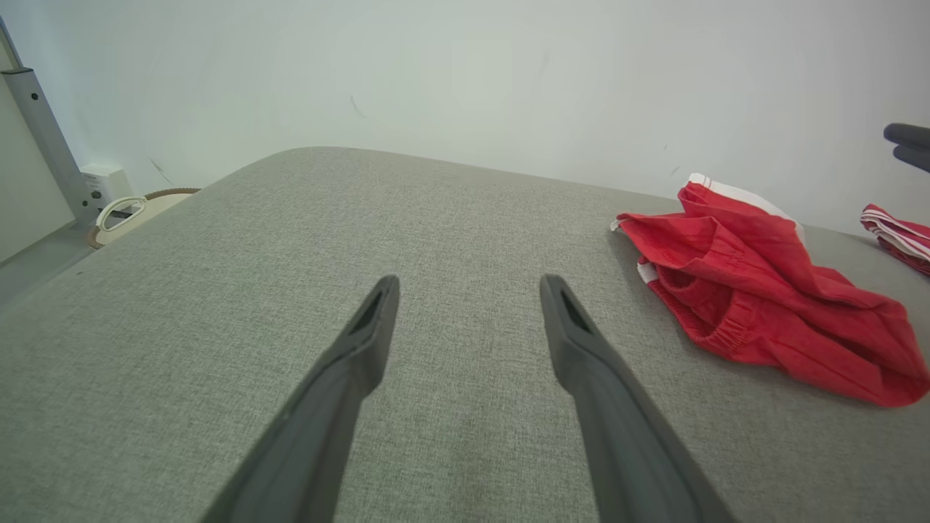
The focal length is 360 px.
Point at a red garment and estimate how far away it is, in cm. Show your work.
Location: (773, 311)
Edges: (729, 359), (809, 257)
Apparent size = sqrt((809 - 729)^2 + (359 - 257)^2) = 130 px
Physical size: about 7.4 cm
Depth = focal length * physical size / apparent size = 360 * 7.4 / 130 = 20.5 cm
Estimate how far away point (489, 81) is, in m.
0.528
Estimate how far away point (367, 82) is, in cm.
55.0
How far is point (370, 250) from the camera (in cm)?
25.6
